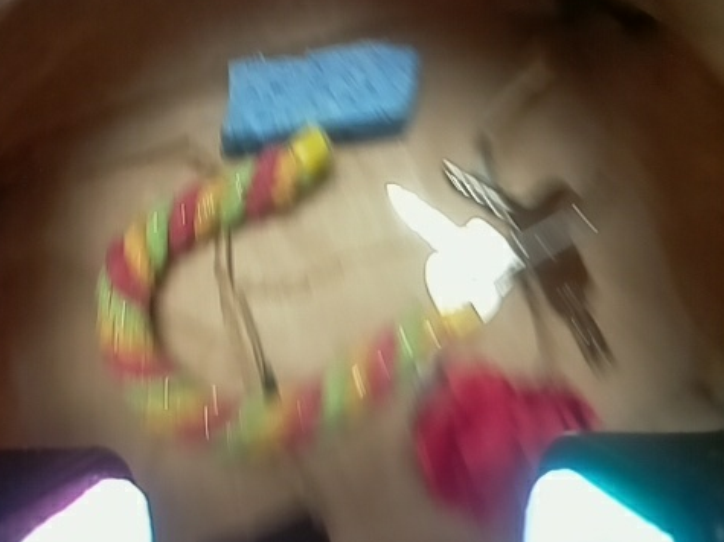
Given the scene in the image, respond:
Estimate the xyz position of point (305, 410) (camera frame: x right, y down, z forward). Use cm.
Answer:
(-1.8, 4.6, 16.2)

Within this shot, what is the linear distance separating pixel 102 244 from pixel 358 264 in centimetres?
9.3

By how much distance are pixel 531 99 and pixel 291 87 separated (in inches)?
3.44

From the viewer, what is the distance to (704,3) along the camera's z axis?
0.11m

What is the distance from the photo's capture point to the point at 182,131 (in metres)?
0.18

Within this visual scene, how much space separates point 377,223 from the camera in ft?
0.60

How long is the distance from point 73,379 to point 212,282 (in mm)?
60

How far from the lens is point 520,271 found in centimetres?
18.3

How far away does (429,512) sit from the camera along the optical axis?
167 millimetres

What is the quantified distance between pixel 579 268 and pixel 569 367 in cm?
3.6

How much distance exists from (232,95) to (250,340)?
0.09m

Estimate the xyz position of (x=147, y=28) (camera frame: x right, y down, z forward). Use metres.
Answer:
(-0.072, -0.082, 0.165)

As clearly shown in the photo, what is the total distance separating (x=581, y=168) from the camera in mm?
189

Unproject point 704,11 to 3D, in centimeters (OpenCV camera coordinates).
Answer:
(7.6, -5.8, 11.2)

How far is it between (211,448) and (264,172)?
96 millimetres

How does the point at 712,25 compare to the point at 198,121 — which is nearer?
the point at 712,25

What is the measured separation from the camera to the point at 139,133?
7.10 inches

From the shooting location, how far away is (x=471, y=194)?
18.6cm

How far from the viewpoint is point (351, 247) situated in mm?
182

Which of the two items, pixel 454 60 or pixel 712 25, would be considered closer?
pixel 712 25
